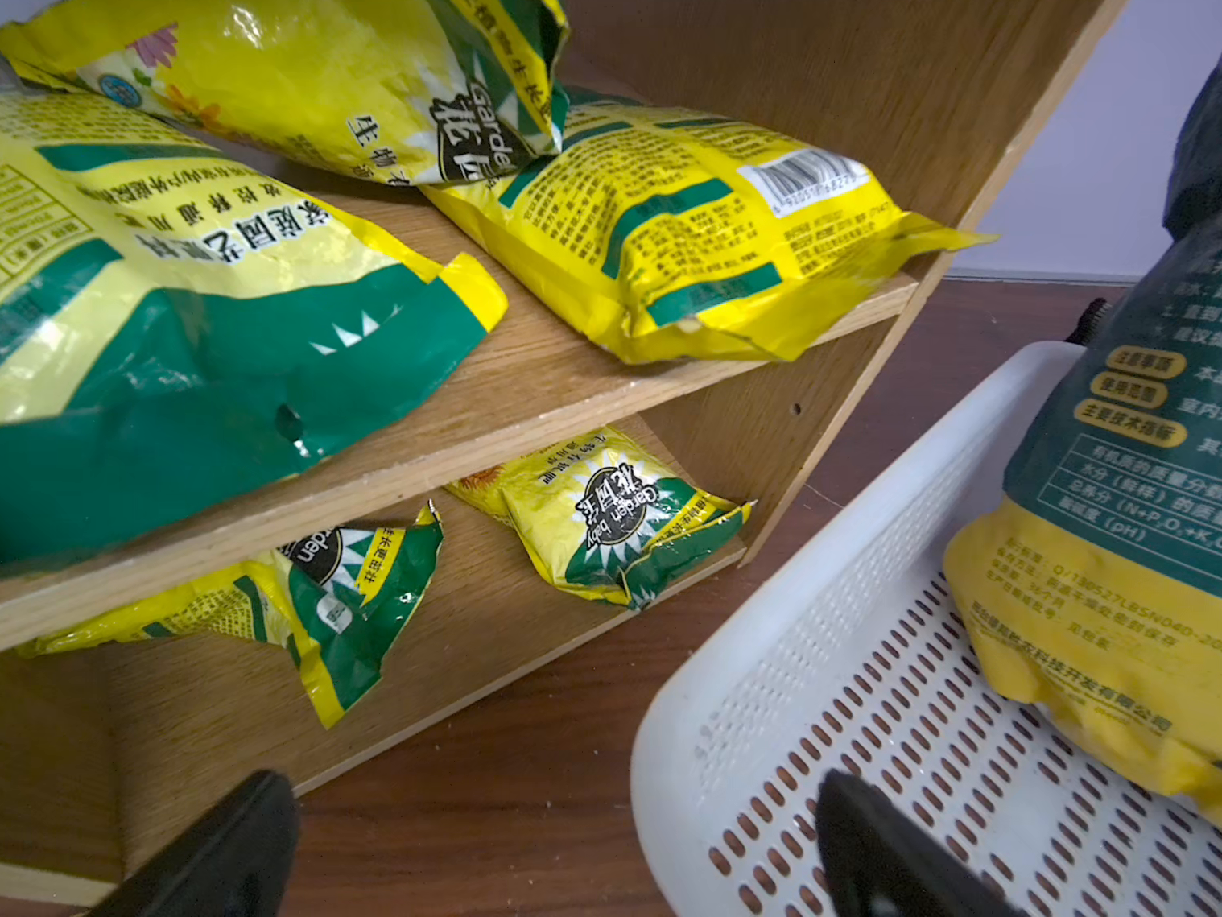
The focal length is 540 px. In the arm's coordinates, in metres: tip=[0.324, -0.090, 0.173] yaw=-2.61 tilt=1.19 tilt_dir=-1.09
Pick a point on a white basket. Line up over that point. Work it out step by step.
White basket: pixel (736, 620)
Spot straight below the gripper: (504, 886)
Offset right in the image ≈ 0.067 m
Offset up in the image ≈ 0.055 m
Image right, in the arm's axes = (cos(yaw), sin(yaw)) = (cos(-2.61), sin(-2.61)) = (-0.862, -0.507)
Image up, in the arm's axes = (-sin(yaw), cos(yaw)) = (0.507, -0.862)
Move = offset right * image right + offset up * image up = 0.067 * (-0.862, -0.507) + 0.055 * (0.507, -0.862) = (-0.030, -0.081) m
Target = tip + move = (0.324, -0.090) + (-0.030, -0.081) = (0.294, -0.171) m
Length of the move = sqrt((-0.030)^2 + (-0.081)^2) = 0.086 m
Lined up before the move (within 0.02 m)? 0.086 >= 0.02, so no
